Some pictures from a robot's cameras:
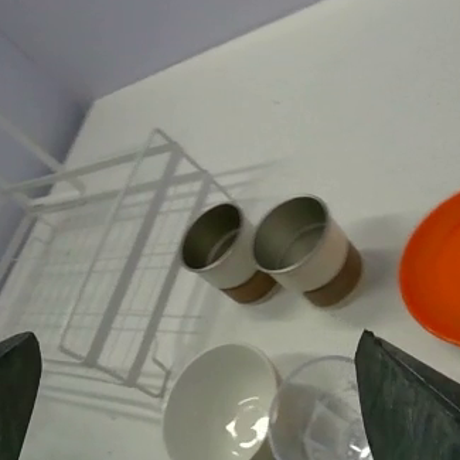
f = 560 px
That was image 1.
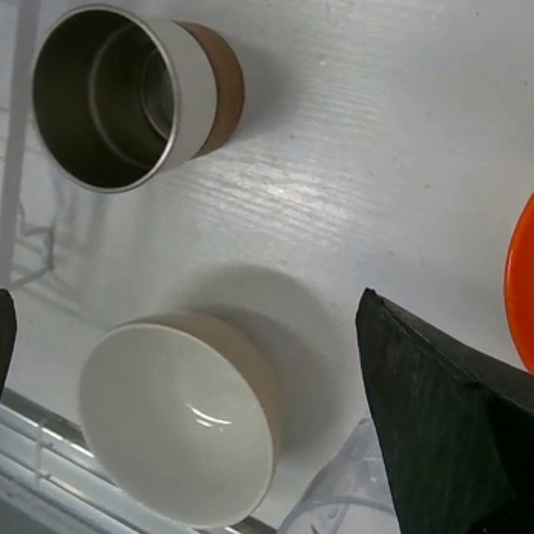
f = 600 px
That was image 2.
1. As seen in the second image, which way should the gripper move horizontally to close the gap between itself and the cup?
Left.
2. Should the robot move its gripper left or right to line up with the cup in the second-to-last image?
Right.
